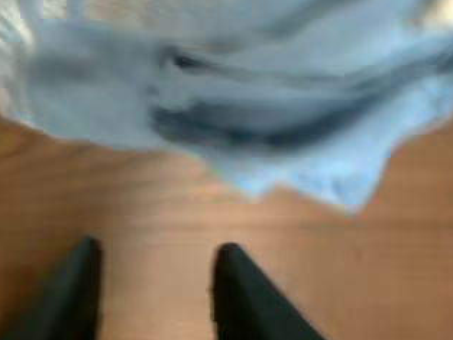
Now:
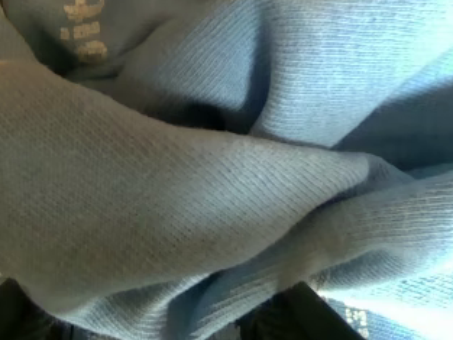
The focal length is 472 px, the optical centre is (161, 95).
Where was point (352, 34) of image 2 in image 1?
out of view
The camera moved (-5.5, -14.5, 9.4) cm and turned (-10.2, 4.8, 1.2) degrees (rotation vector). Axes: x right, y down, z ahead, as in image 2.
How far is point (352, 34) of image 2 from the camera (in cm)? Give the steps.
Match in image 1: out of view, so can't triangulate
Depth ≈ 8.1 cm
